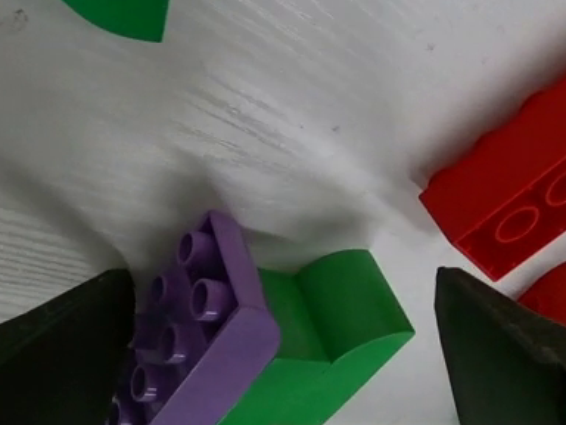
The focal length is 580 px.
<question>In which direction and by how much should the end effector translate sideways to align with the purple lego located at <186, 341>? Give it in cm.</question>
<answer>left: 2.0 centimetres</answer>
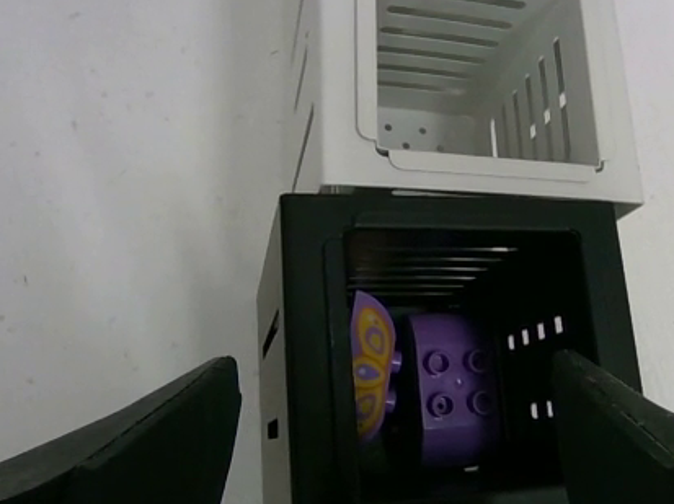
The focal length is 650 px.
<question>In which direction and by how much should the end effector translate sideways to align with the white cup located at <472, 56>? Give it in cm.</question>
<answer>right: 2.9 centimetres</answer>
